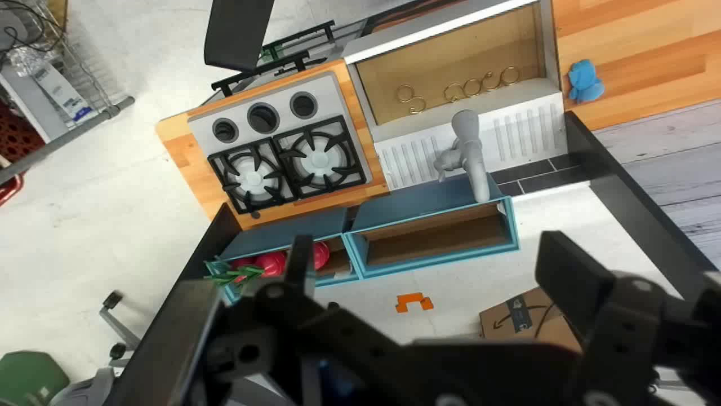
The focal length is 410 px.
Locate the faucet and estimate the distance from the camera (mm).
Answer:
[471,151], 521 mm

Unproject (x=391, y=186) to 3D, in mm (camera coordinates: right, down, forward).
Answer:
(61, -34, 819)

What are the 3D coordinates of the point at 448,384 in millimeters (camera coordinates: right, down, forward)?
(15, 32, 72)

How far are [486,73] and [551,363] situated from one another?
764mm

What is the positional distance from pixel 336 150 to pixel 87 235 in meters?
1.763

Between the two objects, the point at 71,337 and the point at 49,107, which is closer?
the point at 49,107

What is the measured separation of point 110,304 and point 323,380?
8.097 ft

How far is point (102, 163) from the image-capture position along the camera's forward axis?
176.1 centimetres

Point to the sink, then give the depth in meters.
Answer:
[439, 30], 0.702 meters

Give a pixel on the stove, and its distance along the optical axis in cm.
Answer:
(317, 160), 79.9 cm

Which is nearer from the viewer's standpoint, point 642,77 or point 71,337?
point 642,77

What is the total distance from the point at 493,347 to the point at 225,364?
0.067 m

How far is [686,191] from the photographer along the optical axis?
1.726 feet

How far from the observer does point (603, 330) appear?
0.296 feet

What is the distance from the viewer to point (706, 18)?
59.9 centimetres

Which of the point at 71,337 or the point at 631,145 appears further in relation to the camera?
the point at 71,337

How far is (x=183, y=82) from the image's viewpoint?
59.67 inches

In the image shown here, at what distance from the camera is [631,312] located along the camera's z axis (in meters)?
0.097

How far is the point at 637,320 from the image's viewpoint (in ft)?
0.305

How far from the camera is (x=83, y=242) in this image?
2.012m
